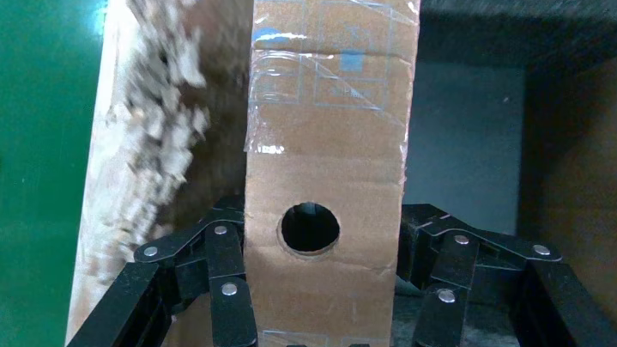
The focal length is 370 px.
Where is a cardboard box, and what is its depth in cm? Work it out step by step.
Pixel: (335, 13)
Opposite edges: (248, 154), (404, 162)
Size in the image = sqrt((404 - 248)^2 + (162 - 154)^2) = 156 px
Physical size ≈ 5.1 cm
Distance = focal length * physical size / size in the image = 370 * 5.1 / 156 = 12.1 cm
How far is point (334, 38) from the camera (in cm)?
12.0
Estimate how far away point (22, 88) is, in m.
0.351
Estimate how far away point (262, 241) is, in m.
0.127
